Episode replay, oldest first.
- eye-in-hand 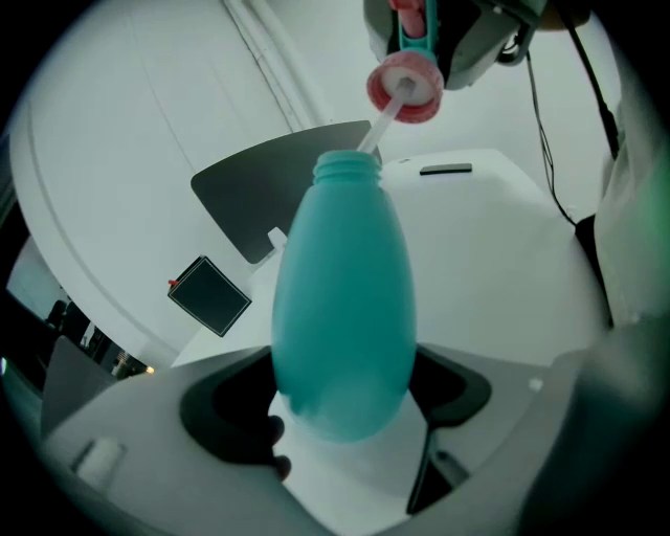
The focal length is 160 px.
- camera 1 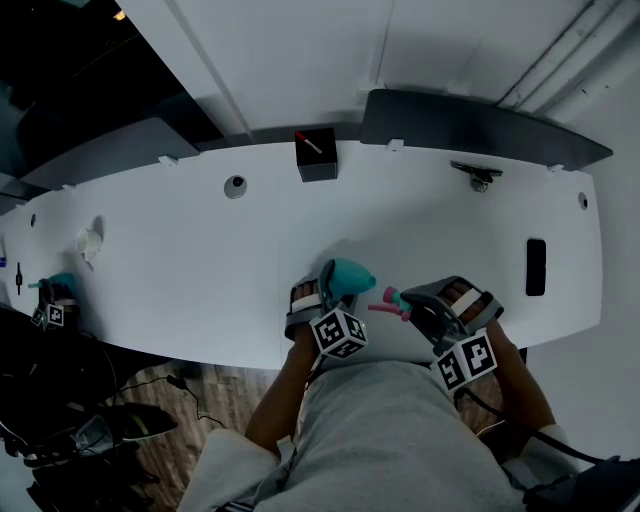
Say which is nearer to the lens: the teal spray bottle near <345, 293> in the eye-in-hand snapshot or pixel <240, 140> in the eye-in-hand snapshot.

teal spray bottle near <345, 293> in the eye-in-hand snapshot

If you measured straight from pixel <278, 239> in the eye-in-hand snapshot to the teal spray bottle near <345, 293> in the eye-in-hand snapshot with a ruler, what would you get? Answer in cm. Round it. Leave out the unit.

35

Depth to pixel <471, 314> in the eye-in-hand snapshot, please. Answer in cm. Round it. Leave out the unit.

11

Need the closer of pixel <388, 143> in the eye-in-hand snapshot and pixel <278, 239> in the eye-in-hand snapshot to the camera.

pixel <278, 239> in the eye-in-hand snapshot

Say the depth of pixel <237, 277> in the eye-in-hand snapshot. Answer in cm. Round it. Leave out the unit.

50

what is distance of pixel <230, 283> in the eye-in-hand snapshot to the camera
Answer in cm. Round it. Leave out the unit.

23

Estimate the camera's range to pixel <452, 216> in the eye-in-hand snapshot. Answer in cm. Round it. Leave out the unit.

23

